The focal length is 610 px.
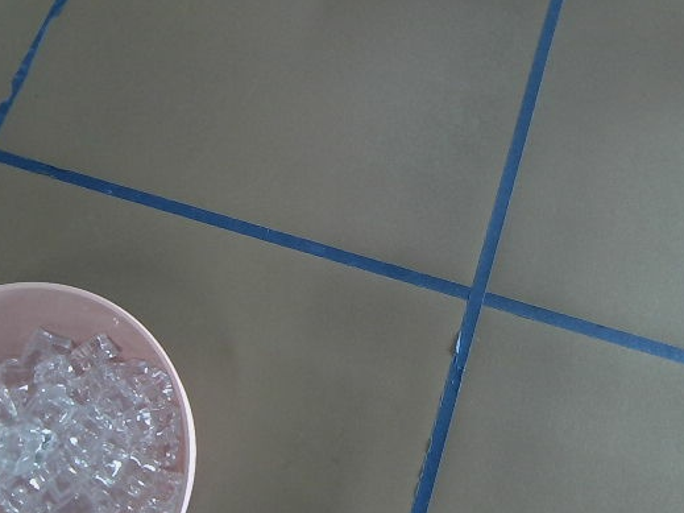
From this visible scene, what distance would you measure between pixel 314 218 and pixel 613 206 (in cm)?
22.4

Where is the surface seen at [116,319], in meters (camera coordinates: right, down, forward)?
(-0.134, 0.038, 0.362)

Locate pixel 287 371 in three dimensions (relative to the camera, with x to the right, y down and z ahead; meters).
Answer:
(-0.038, 0.081, 0.428)

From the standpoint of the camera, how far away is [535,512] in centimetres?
39.6

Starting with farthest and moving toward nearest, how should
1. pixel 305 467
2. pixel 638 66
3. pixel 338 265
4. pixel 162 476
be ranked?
pixel 638 66, pixel 338 265, pixel 305 467, pixel 162 476

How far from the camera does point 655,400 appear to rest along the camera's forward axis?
0.414 m

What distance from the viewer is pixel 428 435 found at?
41.2 cm

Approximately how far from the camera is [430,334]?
1.420 ft

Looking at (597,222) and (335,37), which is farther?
(335,37)

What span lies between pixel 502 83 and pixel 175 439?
0.361m

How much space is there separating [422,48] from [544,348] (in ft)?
0.848

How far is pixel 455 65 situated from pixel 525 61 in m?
0.056

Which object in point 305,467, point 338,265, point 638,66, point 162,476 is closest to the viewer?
point 162,476

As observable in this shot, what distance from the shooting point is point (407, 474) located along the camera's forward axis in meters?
0.406

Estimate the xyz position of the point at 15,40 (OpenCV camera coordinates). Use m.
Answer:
(-0.275, -0.182, 0.517)

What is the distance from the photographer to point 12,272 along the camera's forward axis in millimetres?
457

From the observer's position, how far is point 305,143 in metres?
0.480

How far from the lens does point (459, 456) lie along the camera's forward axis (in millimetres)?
408

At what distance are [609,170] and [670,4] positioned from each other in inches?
6.45

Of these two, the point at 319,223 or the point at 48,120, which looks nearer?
the point at 319,223

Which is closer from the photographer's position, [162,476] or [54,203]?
[162,476]

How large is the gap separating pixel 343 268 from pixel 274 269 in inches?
2.00

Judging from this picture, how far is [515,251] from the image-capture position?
0.448m
